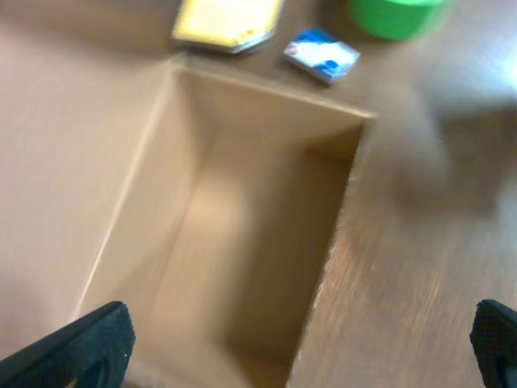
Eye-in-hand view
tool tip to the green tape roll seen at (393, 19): 0.30 metres
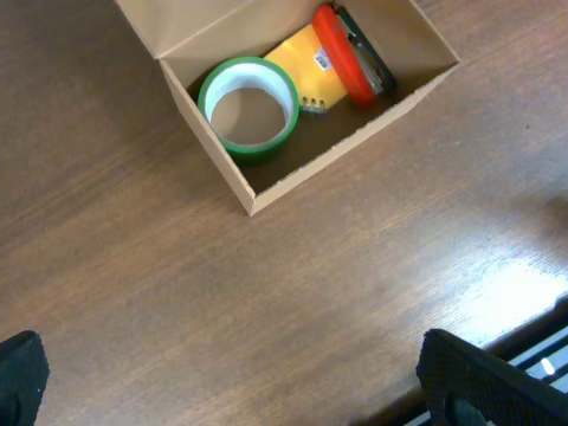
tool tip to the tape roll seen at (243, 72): 0.31 metres
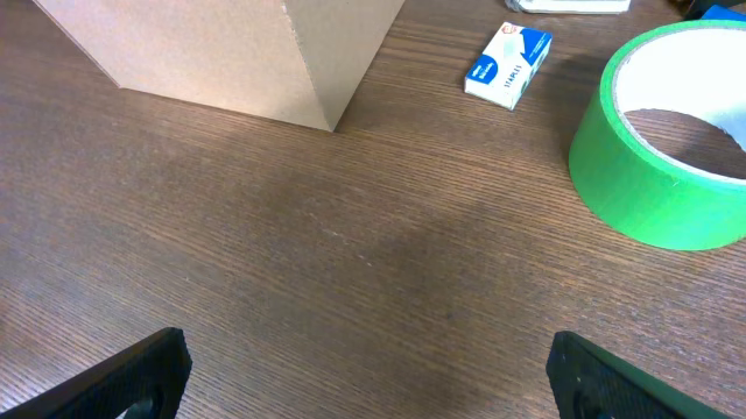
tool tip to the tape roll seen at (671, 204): 0.14 metres
